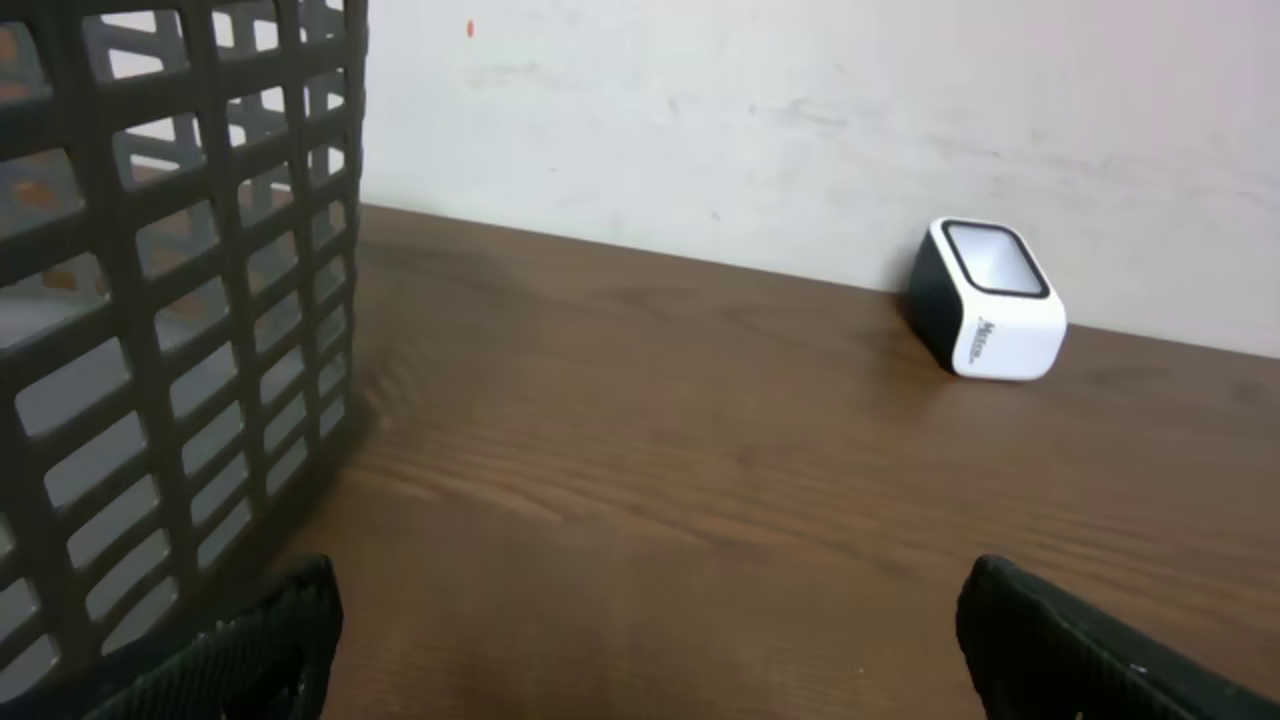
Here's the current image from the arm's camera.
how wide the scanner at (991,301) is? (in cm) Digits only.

12.9

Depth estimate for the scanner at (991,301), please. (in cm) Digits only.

46.1

